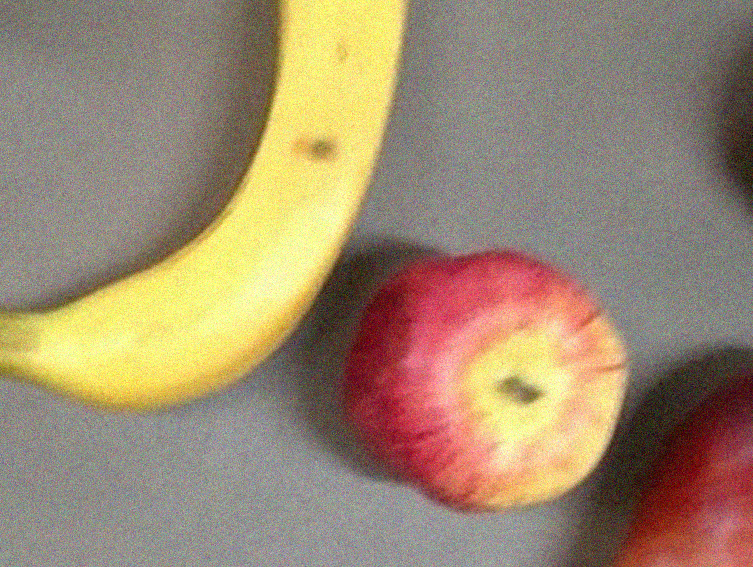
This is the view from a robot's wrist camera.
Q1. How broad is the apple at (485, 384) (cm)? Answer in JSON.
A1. {"estimate_cm": 7.0}

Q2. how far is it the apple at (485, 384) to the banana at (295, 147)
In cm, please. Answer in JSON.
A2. {"estimate_cm": 7.9}

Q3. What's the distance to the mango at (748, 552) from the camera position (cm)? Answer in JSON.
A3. {"estimate_cm": 33.1}

